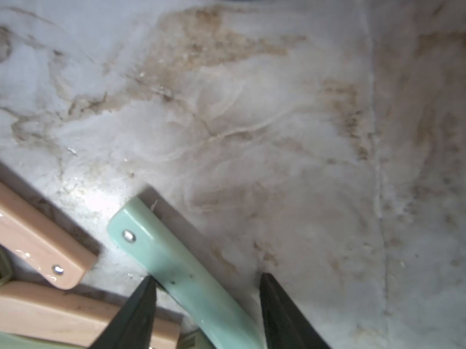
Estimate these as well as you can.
How far left or right of the fingertips is the mint teal knife located at x=164, y=257? I need it in cm. Round it. Count left as positive. -> +2
To aim straight at the mint teal knife located at x=164, y=257, how far up or down in the tool frame should the gripper travel? I need it in cm. Round it. Positive means up. -> +2
